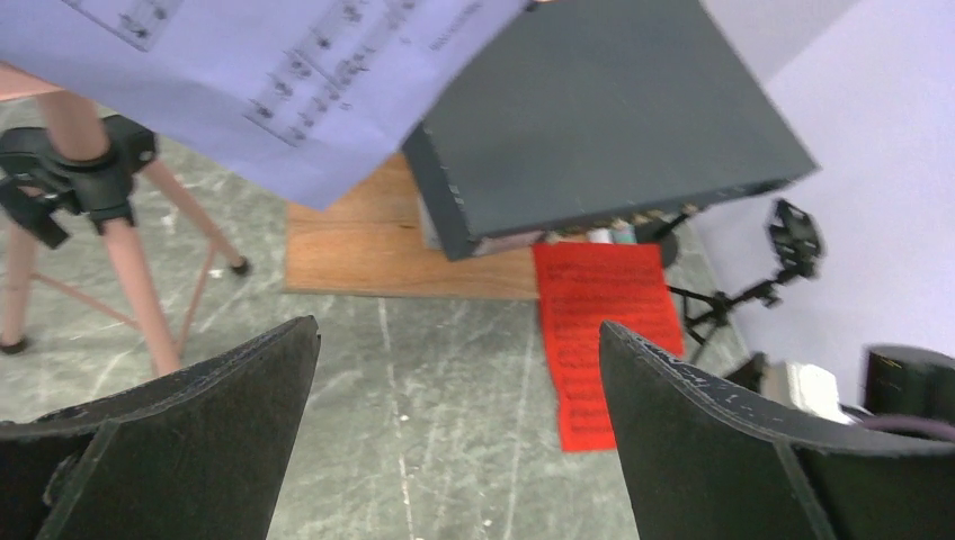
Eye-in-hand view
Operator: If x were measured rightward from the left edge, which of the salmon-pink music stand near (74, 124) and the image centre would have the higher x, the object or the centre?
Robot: the centre
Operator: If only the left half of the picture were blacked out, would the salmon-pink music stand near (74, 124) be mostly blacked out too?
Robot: yes
